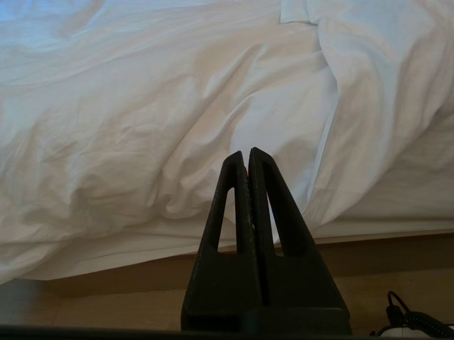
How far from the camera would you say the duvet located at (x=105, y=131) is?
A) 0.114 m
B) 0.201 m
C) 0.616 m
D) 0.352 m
D

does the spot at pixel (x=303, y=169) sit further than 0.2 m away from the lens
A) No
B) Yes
B

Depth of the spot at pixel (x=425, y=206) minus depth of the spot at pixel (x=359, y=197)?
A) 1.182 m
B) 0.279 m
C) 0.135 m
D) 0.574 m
C

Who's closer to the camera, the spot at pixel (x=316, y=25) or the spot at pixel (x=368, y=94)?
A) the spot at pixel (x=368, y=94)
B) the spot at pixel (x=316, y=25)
A

